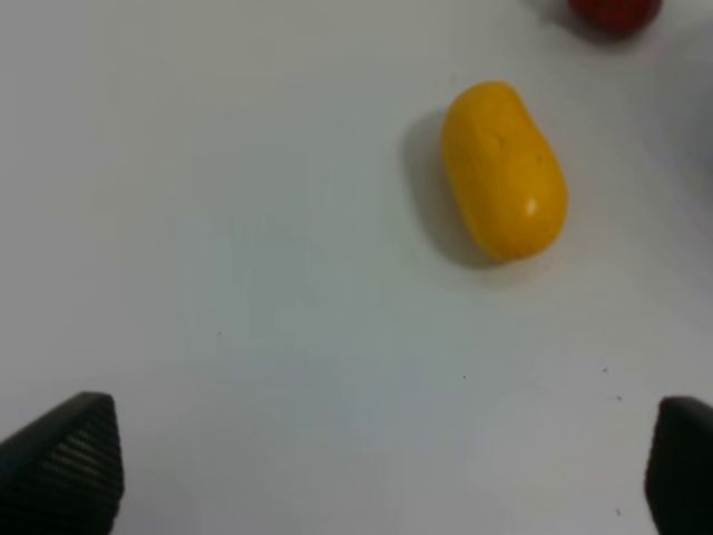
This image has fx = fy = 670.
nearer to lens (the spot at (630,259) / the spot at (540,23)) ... The spot at (630,259)
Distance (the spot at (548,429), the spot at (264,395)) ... 0.15 metres
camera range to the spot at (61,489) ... 0.10 metres
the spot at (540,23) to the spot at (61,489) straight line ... 0.48 metres
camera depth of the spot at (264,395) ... 0.35 metres
